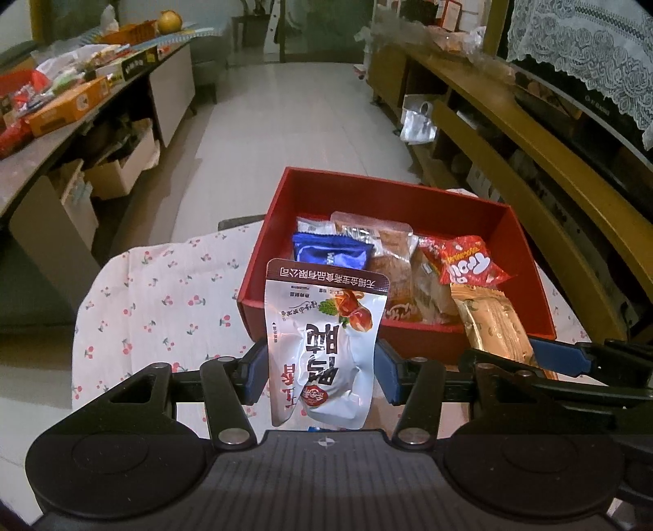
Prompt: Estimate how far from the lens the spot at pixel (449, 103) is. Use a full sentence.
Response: The z-distance from the camera to the spot at pixel (449, 103) is 67.3 centimeters.

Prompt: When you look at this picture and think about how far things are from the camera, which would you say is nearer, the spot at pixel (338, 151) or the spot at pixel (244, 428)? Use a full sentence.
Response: Between the spot at pixel (338, 151) and the spot at pixel (244, 428), the one that comes first in depth is the spot at pixel (244, 428).

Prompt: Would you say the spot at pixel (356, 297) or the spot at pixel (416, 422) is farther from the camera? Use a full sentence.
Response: In terms of distance to the camera, between the spot at pixel (356, 297) and the spot at pixel (416, 422) the larger belongs to the spot at pixel (356, 297).

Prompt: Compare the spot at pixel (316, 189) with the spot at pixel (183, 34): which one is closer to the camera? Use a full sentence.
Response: Between the spot at pixel (183, 34) and the spot at pixel (316, 189), the nearer to the camera turns out to be the spot at pixel (316, 189).

